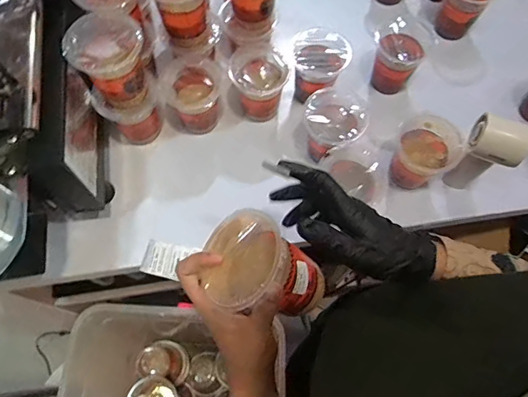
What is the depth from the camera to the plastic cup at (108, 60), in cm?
54.9
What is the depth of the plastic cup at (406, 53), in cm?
68.3
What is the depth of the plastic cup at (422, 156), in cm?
61.3
